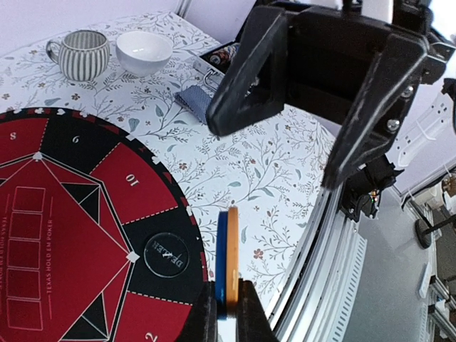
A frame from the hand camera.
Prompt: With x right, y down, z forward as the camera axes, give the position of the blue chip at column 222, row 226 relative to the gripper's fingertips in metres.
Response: (-0.002, -0.030, -0.004)

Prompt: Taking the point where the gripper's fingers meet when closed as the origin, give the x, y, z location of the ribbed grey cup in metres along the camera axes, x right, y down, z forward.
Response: (-0.244, -0.240, 0.243)

